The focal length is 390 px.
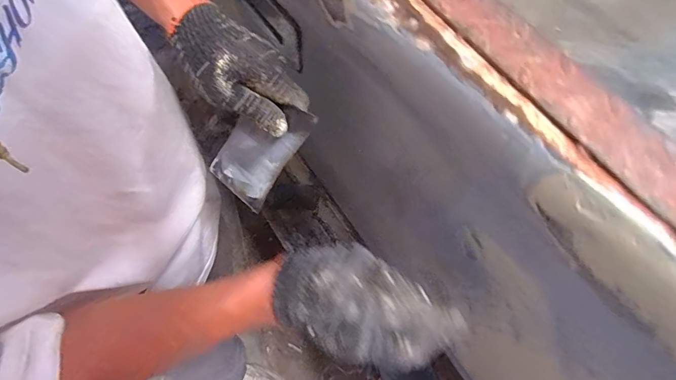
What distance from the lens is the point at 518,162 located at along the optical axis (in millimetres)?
245

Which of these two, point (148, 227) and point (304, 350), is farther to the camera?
point (304, 350)

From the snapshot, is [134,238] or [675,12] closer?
[134,238]

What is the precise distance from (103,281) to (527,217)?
372 millimetres

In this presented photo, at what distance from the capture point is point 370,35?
306mm

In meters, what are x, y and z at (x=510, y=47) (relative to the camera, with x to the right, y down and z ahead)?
(0.113, -0.094, 0.254)

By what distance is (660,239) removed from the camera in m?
0.199

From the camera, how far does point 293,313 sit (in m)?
0.318

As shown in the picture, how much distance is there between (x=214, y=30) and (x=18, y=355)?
11.41 inches

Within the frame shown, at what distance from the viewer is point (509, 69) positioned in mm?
248

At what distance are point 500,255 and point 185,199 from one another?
31.9 centimetres

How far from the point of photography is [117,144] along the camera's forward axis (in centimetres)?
32.4

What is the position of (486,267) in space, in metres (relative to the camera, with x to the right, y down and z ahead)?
(0.134, 0.070, 0.349)

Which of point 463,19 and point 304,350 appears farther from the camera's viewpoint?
point 304,350

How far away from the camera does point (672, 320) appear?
0.207 m

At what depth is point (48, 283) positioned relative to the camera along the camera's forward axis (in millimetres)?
302

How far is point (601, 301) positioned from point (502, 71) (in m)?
0.160

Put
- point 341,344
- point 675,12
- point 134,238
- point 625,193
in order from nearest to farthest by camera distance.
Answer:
point 625,193 < point 341,344 < point 134,238 < point 675,12

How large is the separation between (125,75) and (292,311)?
0.234 metres

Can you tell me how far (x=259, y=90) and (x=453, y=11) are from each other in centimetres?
17.2

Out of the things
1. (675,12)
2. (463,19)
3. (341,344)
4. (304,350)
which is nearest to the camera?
(463,19)

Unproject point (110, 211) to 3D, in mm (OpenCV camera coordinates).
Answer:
(-204, 19, 346)

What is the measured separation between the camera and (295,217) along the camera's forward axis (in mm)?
981
